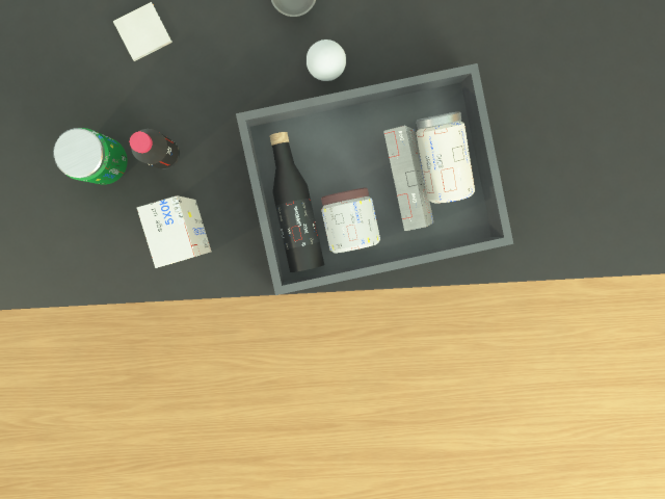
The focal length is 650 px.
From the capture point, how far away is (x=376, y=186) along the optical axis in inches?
44.70

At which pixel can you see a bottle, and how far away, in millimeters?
(154, 149), 987 millimeters

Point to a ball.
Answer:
[325, 60]

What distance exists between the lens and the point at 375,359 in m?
1.790

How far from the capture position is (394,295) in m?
1.785

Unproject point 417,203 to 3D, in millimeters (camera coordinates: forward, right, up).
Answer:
(1045, 135, 74)

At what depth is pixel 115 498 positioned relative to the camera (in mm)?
1779

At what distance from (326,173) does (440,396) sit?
0.911 m

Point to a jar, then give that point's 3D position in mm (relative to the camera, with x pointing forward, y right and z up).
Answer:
(445, 158), at (1036, 179, 144)

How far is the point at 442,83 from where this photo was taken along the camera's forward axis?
3.620 ft

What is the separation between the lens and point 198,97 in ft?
3.678

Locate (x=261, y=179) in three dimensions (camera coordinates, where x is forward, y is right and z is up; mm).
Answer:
(1128, -123, 121)

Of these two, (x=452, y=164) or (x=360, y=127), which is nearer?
(x=452, y=164)

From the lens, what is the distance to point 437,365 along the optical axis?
1797mm

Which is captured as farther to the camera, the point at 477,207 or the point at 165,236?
the point at 477,207

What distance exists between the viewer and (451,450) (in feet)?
5.930

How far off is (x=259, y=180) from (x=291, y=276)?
0.180 m

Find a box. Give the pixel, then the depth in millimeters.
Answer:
(408, 177), 1044 millimeters

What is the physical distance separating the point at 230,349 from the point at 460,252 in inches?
35.27

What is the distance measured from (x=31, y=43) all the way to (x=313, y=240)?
58.4cm

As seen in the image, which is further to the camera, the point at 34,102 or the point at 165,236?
the point at 34,102
